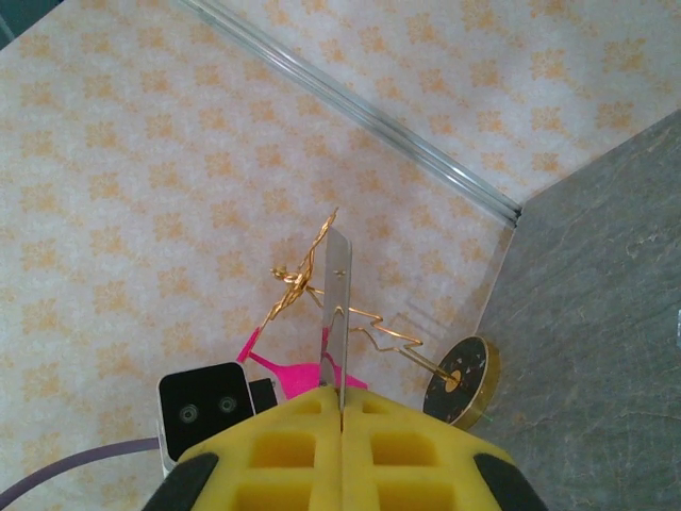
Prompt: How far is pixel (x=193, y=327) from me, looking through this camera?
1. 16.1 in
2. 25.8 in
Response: 2

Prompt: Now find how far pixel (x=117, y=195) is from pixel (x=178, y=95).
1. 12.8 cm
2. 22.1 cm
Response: 2

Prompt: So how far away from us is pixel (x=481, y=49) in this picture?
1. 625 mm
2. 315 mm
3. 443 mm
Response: 1

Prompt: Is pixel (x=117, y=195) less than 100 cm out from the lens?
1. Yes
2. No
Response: 1

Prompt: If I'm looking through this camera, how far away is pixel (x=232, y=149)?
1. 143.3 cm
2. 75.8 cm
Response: 2

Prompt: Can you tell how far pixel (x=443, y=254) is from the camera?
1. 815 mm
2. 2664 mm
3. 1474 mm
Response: 1

